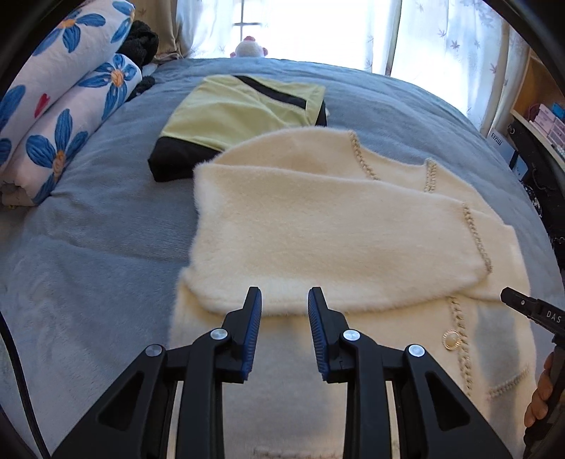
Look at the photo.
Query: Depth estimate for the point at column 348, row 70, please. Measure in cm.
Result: 70.2 centimeters
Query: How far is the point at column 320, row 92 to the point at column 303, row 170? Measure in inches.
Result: 8.4 inches
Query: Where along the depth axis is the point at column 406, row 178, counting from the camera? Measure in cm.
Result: 30.5 centimeters
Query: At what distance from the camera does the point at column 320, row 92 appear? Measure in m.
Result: 0.343 meters
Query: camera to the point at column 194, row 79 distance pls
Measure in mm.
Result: 524 millimeters
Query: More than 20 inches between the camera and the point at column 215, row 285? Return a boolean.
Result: false
